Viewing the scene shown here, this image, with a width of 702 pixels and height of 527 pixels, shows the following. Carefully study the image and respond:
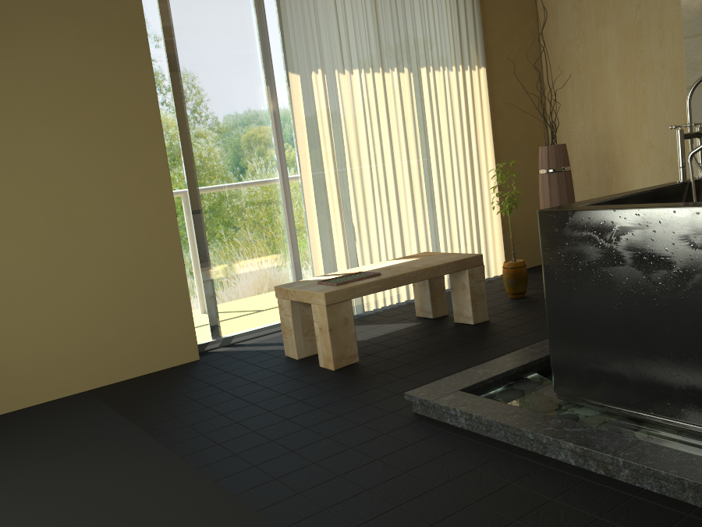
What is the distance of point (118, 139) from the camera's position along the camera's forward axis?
12.3 ft

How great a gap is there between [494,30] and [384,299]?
2303 millimetres

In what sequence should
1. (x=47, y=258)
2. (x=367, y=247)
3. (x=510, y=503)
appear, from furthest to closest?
1. (x=367, y=247)
2. (x=47, y=258)
3. (x=510, y=503)

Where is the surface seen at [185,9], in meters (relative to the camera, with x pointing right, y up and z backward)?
(-0.98, 1.50, -4.12)

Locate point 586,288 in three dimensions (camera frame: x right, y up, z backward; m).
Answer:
(0.83, -0.09, -2.42)

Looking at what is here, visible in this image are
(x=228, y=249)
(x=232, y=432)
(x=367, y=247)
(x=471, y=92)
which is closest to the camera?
(x=232, y=432)

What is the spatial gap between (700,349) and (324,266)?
2.71m

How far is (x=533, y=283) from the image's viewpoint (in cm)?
503

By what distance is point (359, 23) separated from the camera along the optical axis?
4.58 metres

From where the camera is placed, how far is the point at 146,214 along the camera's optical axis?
12.7 feet

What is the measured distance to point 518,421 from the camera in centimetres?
232

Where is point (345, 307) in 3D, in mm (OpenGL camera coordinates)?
(-29, -221, -3503)

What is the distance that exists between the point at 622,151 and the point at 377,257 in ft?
6.90

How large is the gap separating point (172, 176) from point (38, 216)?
2.71 ft

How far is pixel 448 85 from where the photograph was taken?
5.06 meters

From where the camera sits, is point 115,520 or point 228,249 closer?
point 115,520

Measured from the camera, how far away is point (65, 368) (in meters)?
3.65

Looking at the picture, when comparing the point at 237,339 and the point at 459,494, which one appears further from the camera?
the point at 237,339

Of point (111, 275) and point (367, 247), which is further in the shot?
point (367, 247)

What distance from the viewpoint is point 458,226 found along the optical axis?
5158mm

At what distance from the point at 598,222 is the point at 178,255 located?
2.46m

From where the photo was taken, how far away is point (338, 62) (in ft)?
14.7

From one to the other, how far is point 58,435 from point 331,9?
9.80 ft
